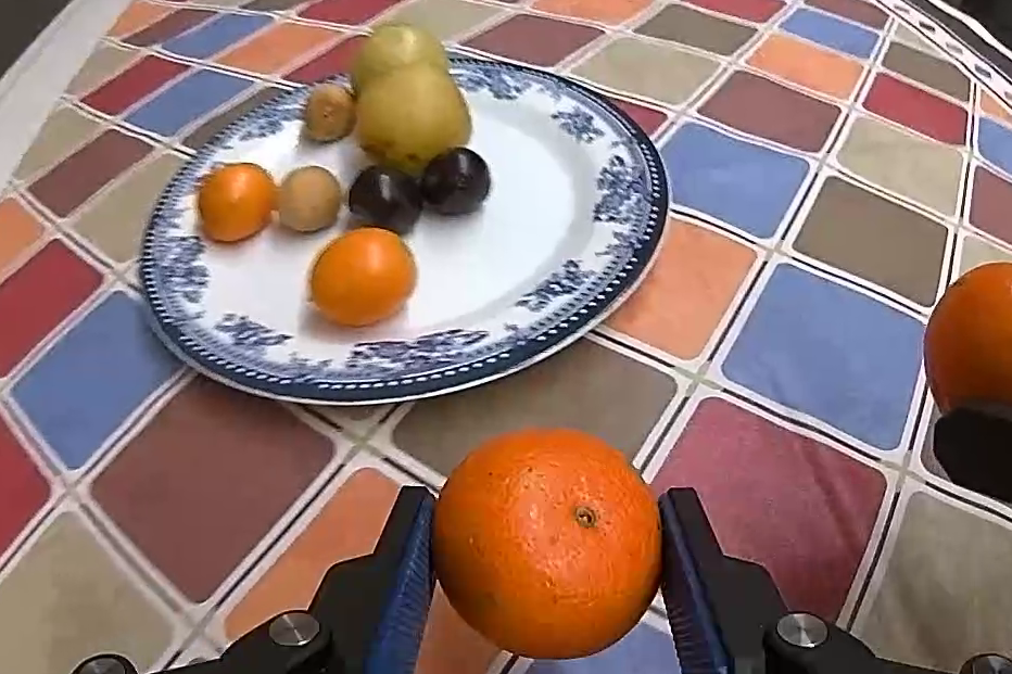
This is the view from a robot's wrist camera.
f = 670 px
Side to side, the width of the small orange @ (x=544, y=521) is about 3.8 cm.
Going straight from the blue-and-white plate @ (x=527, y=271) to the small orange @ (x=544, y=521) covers 14.6 cm.
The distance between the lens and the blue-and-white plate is 23.9 cm.
